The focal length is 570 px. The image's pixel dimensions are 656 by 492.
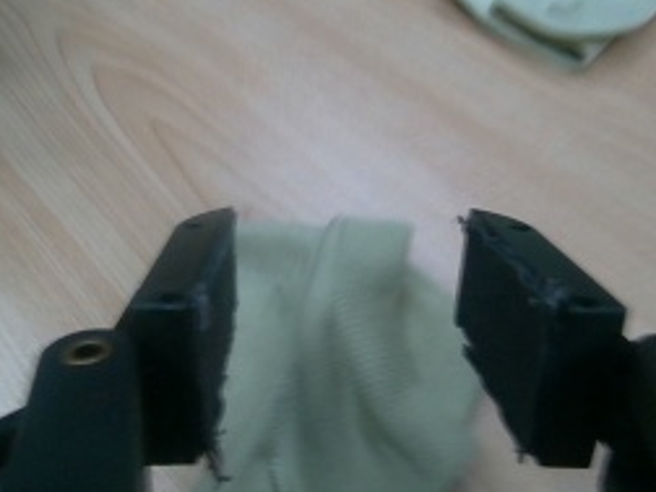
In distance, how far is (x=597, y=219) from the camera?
0.172m

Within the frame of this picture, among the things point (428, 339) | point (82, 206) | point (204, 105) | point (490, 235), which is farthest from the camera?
point (204, 105)

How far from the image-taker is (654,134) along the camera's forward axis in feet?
0.624

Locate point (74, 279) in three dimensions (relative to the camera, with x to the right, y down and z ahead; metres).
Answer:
(-0.071, 0.009, 0.153)

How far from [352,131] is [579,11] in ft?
0.299

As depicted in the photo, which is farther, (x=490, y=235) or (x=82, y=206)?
(x=82, y=206)

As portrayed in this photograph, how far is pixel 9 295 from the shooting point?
0.492 ft

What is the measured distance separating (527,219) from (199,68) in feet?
0.396

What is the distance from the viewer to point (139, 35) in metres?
0.205

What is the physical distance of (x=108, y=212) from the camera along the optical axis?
16.5cm

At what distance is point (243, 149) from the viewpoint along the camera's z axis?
0.179 metres

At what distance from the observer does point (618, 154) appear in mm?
185

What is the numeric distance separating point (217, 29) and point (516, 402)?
6.96 inches

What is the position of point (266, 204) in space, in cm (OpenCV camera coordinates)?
(-1.9, -1.3, 16.9)

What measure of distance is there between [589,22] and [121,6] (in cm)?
17.1

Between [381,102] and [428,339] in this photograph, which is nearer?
[428,339]

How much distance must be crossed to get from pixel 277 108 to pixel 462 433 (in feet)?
0.379

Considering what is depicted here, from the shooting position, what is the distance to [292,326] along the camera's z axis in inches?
5.71

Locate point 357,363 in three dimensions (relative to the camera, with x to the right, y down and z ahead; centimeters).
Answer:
(0.7, 2.9, 14.0)

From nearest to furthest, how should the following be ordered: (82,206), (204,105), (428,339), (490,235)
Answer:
(490,235)
(428,339)
(82,206)
(204,105)

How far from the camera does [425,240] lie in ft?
0.543

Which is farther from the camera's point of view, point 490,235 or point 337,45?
point 337,45
